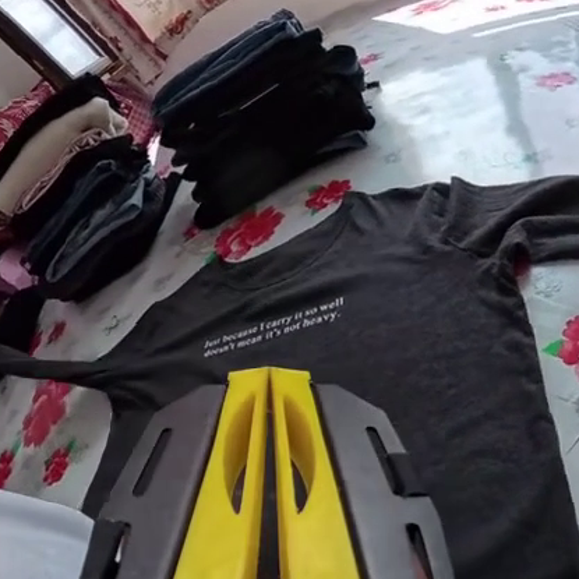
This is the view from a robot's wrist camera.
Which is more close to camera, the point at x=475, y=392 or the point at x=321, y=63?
point at x=475, y=392
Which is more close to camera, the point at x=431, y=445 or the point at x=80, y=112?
point at x=431, y=445
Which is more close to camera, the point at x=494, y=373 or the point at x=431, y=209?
point at x=494, y=373
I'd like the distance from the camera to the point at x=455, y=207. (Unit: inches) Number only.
19.4
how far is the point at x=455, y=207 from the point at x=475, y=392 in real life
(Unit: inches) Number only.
10.1
